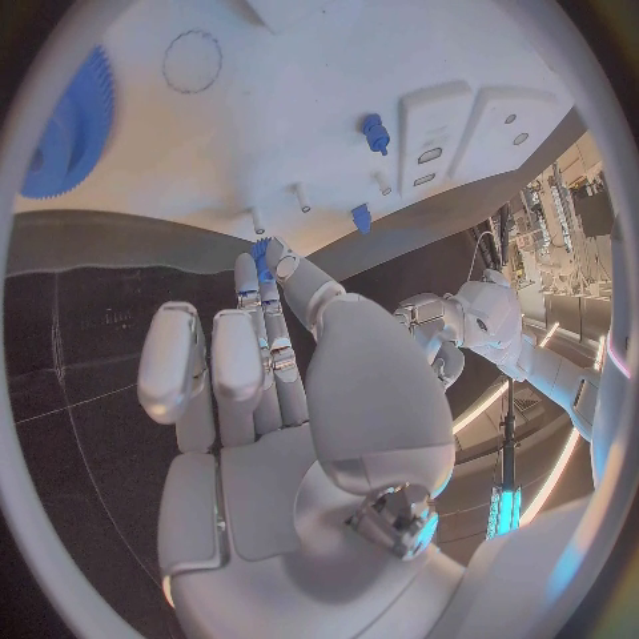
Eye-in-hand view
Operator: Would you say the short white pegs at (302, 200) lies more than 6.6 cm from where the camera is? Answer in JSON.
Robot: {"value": true}
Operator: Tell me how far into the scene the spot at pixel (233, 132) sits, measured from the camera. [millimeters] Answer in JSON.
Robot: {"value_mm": 68}
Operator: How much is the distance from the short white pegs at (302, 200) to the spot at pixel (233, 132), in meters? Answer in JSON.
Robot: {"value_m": 0.070}
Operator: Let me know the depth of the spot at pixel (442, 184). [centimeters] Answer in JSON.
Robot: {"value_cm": 17.0}
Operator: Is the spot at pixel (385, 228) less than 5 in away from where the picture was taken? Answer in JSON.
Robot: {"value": false}
